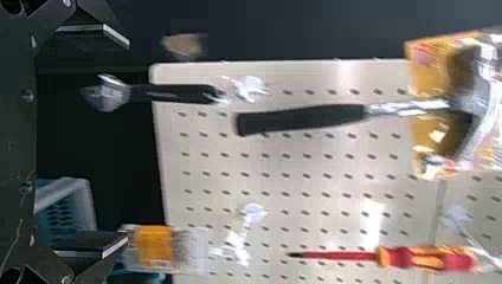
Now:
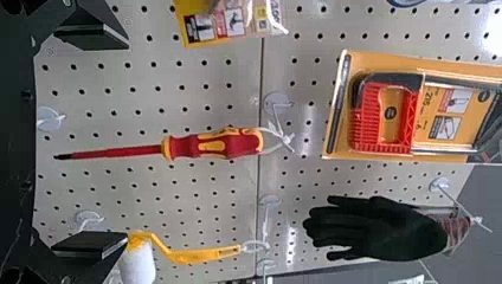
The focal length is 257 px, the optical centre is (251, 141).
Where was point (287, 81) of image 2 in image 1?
[466, 195]
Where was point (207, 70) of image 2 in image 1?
[392, 182]
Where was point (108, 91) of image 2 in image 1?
[304, 194]
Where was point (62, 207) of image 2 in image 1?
out of view
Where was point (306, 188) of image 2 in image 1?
out of view
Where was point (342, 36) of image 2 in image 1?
out of view
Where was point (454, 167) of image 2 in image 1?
out of view
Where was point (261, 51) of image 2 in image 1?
hidden
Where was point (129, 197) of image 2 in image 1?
out of view
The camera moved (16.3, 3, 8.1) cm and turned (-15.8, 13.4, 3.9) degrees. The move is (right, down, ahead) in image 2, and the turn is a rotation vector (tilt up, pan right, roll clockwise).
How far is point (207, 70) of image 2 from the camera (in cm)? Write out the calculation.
Match in image 1: (392, 182)
Lens distortion: small
Without the rotation = (392, 182) rotated by (15.8, -13.4, -3.9) degrees = (321, 103)
Shift in x = 321 - 207 = 114 px
Pixels from centre = 321 - 251 = 70 px
Depth = (focal length * move right - pixels from centre * move ahead) / shift = (257 * 16.3 - 70 * 8.1) / 114 = (4189.1 - 567) / 114 = 3622.1 / 114 = 31.8 cm
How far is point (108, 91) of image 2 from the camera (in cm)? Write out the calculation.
Match in image 1: (304, 194)
Lens distortion: small
Without the rotation = (304, 194) rotated by (15.8, -13.4, -3.9) degrees = (243, 120)
Shift in x = 243 - 108 = 135 px
Pixels from centre = 243 - 251 = -8 px
Depth = (focal length * move right - pixels from centre * move ahead) / shift = (257 * 16.3 - (-8) * 8.1) / 135 = (4189.1 - (-64.8)) / 135 = 4253.9 / 135 = 31.5 cm
